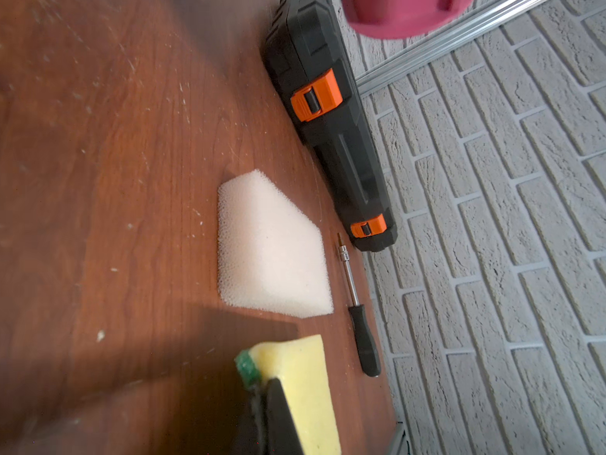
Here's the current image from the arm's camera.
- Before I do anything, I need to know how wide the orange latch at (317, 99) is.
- Around 0.036 m.
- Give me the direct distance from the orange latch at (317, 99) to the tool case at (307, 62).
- Around 0.038 m.
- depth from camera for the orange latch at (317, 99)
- Around 0.300 m.
